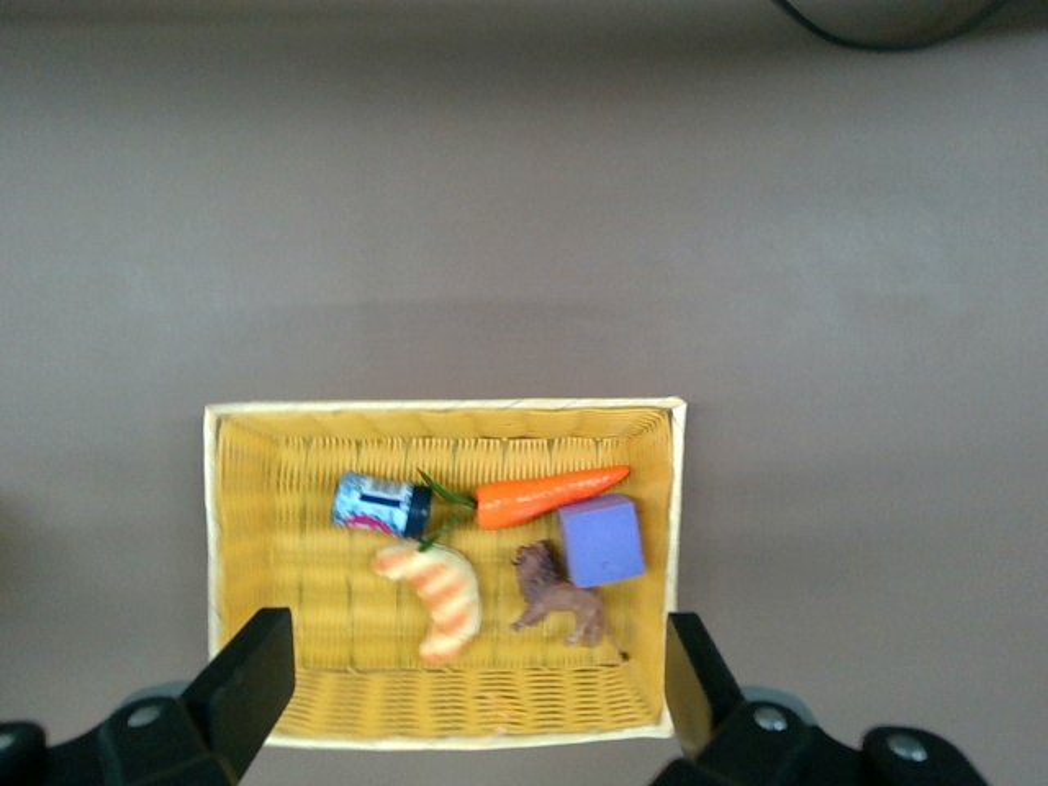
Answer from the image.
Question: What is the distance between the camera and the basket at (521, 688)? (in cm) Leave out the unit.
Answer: 55.9

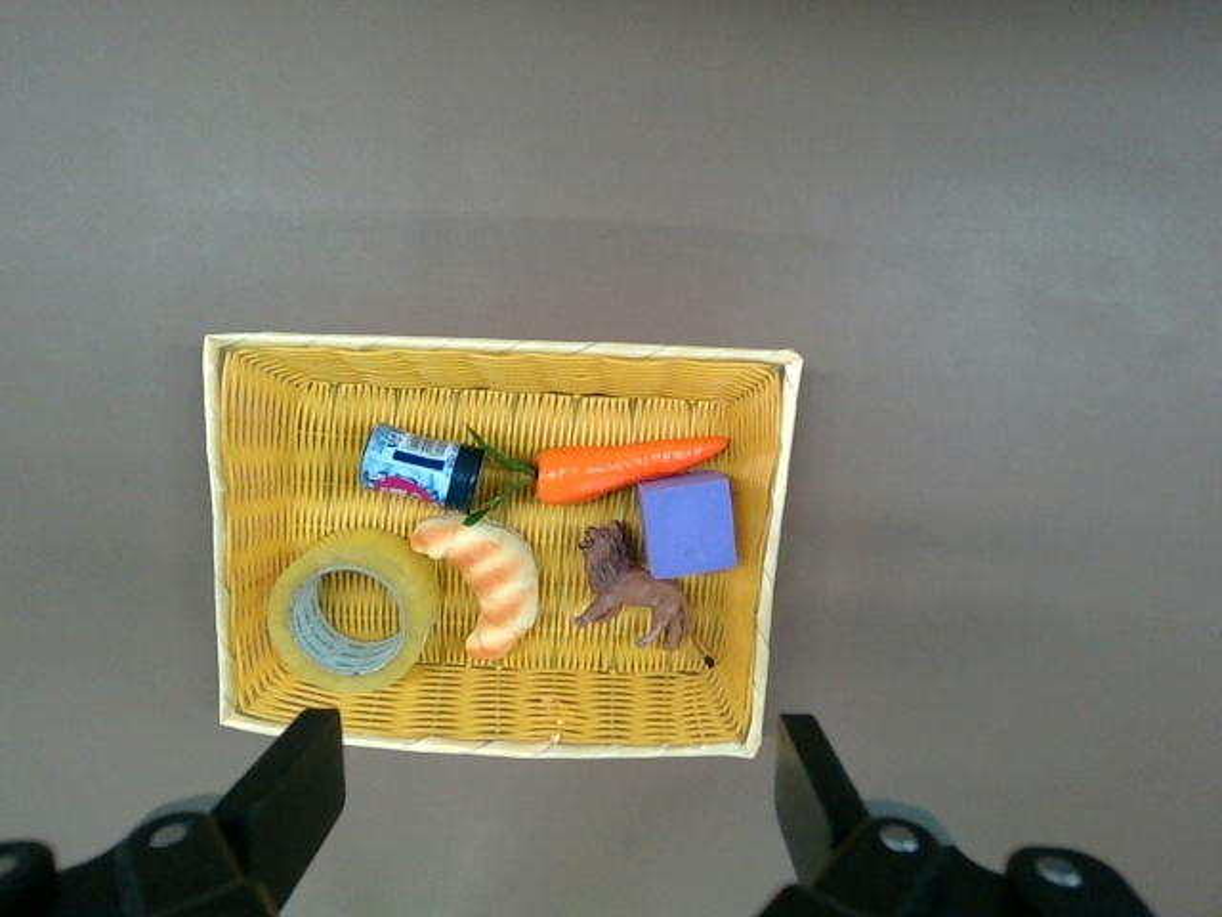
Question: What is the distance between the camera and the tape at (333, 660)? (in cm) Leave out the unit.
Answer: 54.1

